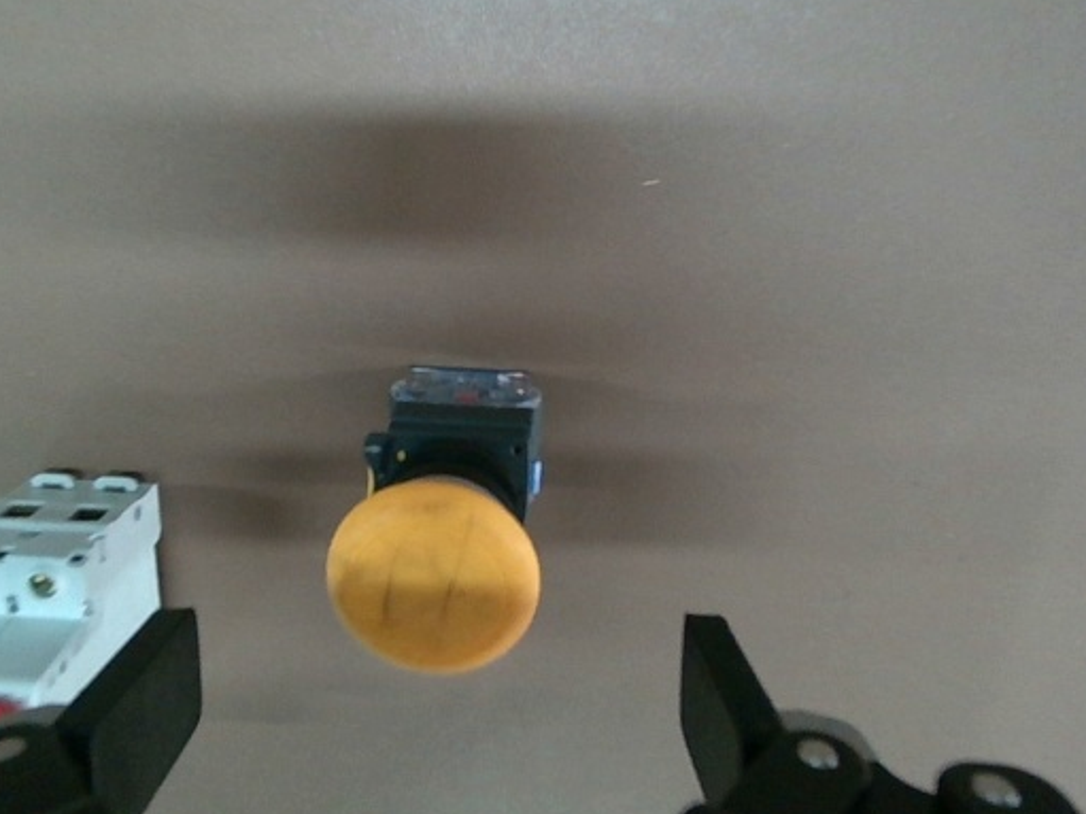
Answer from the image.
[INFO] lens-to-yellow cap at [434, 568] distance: 145 mm
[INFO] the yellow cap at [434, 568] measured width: 38 mm
